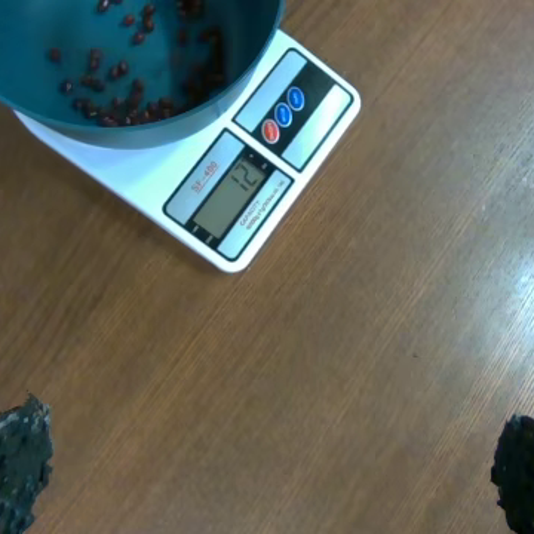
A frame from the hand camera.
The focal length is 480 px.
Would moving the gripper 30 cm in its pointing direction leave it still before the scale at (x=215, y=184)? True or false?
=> false
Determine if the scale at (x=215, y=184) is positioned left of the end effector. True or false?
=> true
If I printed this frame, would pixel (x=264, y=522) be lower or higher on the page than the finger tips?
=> lower
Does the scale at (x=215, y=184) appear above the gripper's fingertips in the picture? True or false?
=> true
